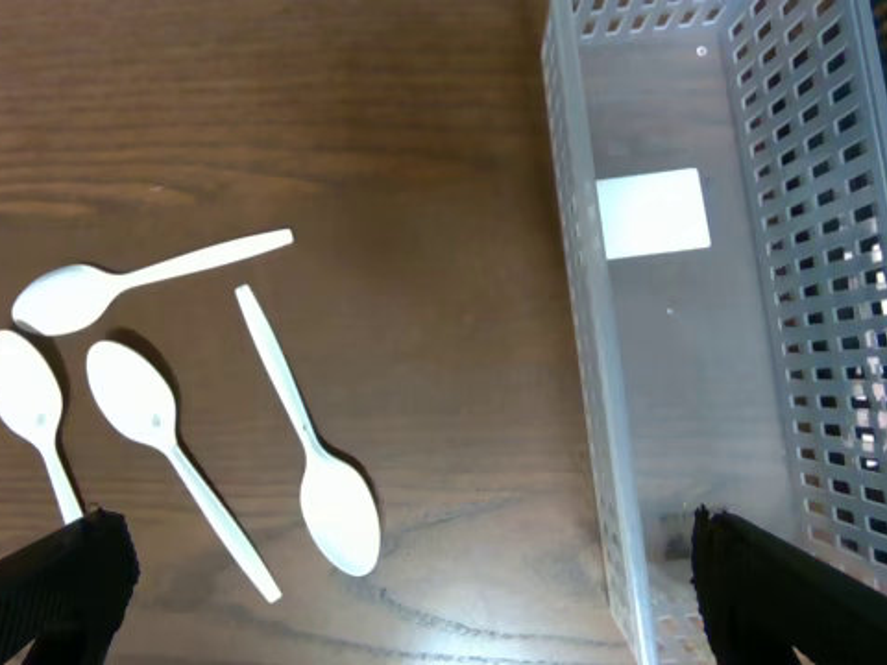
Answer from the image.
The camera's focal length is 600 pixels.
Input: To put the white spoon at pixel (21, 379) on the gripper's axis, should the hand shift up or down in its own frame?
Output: Down
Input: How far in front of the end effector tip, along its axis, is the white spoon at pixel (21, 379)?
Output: Roughly 215 mm
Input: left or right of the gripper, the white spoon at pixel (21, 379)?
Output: Left
